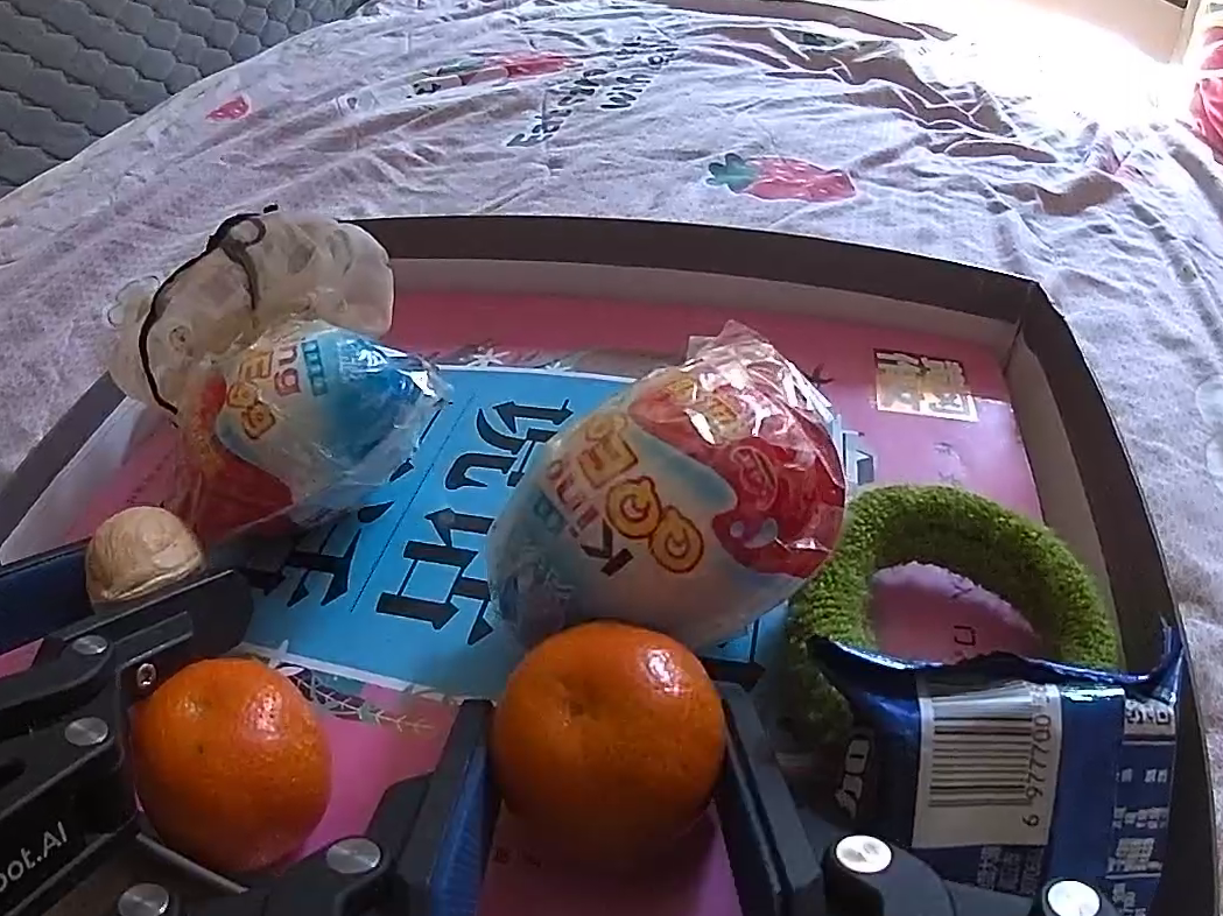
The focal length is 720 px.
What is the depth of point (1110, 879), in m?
0.078
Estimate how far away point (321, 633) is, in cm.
15.8
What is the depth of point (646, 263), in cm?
24.0
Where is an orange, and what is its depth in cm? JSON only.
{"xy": [609, 740], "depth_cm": 9.8}
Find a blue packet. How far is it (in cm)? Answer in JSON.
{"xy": [1026, 769], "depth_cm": 8.4}
